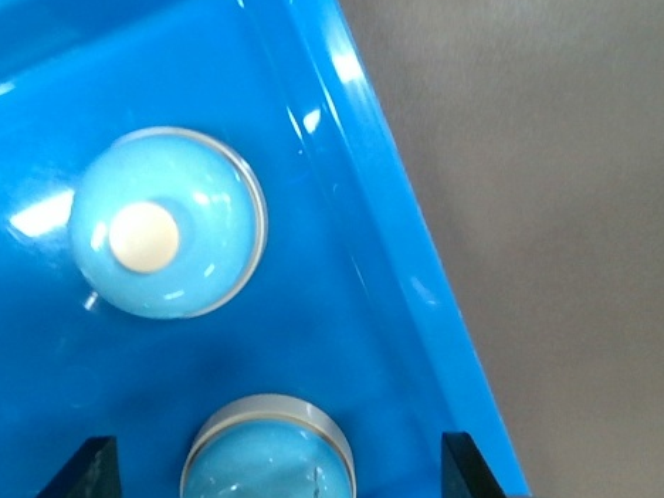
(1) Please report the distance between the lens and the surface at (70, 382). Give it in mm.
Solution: 201 mm
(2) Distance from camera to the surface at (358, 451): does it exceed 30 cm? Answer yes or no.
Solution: No
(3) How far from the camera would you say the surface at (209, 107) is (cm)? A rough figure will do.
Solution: 19 cm
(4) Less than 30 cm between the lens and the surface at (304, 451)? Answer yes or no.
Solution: Yes
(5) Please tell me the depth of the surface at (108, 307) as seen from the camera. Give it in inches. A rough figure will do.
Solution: 8 in
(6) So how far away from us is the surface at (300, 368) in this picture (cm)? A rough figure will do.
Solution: 20 cm
